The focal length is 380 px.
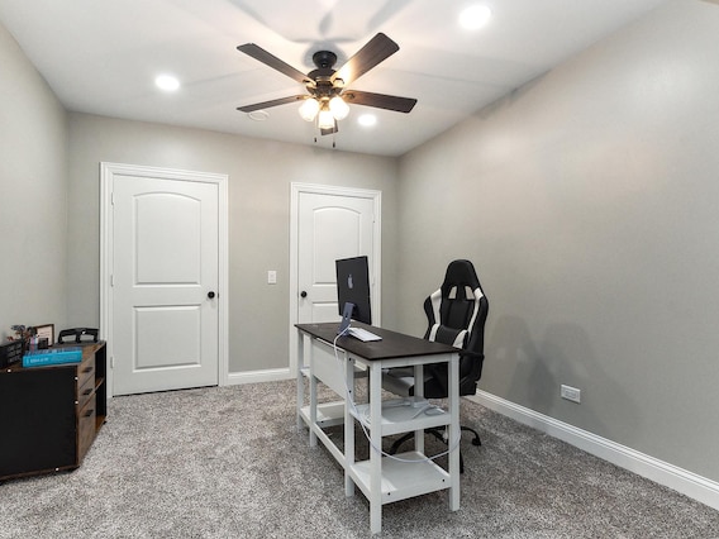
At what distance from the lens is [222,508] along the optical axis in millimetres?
1813

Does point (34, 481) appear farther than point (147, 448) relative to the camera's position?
No

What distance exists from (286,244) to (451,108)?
2.07 metres

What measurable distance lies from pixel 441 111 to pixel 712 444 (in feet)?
9.42

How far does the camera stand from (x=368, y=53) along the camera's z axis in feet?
6.53

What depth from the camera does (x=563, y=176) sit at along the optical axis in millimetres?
2687

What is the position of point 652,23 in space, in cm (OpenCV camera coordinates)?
(161, -136, 219)

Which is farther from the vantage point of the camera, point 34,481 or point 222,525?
point 34,481

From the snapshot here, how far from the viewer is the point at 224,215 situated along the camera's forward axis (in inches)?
149

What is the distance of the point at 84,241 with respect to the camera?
330 centimetres

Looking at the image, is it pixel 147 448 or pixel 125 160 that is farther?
pixel 125 160

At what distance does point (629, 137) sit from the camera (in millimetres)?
2312

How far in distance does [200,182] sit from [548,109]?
3.06m

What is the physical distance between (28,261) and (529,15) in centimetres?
343

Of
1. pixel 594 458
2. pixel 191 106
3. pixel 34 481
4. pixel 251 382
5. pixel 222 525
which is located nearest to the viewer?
pixel 222 525

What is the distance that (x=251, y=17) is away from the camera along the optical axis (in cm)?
214

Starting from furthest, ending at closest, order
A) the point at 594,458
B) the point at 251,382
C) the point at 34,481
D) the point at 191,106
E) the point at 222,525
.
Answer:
the point at 251,382, the point at 191,106, the point at 594,458, the point at 34,481, the point at 222,525

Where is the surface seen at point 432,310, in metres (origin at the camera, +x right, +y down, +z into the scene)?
(0.50, 0.29, 2.71)

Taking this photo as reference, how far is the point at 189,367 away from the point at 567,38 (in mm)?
3966

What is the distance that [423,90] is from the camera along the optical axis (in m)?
3.02

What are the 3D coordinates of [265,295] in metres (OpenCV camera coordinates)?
(-0.99, 0.27, 3.98)

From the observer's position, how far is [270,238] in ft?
13.1

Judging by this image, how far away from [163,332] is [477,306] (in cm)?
286
